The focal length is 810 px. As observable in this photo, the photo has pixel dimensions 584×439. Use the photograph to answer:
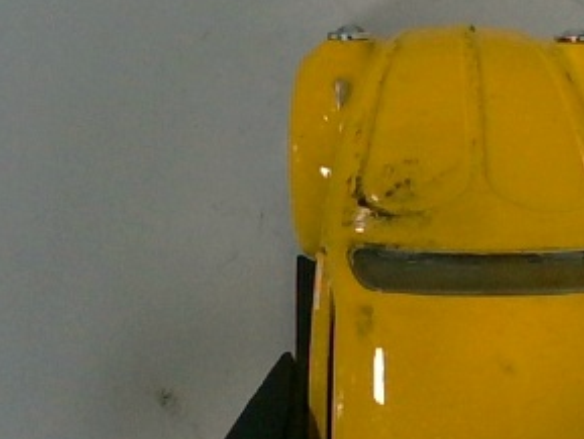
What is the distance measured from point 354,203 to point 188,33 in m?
0.052

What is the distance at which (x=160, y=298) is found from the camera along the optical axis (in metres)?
0.119

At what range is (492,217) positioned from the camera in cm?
8.9

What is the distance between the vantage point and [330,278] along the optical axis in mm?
87

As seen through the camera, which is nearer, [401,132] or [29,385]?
[401,132]

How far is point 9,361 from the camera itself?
0.118 metres

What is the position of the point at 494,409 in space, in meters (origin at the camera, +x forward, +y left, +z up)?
(0.078, -0.020, -0.019)

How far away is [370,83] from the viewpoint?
0.097 m

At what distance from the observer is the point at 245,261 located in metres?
0.120

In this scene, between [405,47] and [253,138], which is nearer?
[405,47]

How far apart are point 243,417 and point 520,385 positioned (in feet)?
0.095

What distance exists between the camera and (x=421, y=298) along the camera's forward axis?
0.083 m

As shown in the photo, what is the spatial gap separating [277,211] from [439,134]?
3.5 centimetres

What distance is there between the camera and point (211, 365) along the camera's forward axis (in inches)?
4.60

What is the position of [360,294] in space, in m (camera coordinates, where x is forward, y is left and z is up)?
(0.083, -0.007, -0.008)

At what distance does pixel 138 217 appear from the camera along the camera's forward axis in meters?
0.121

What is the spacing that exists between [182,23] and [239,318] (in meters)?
0.047

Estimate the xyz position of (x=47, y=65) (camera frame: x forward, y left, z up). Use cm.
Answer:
(12.7, 3.7, 2.4)

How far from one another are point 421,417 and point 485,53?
4.6cm

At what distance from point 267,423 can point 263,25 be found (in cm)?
6.7

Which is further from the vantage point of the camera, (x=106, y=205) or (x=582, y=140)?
(x=106, y=205)
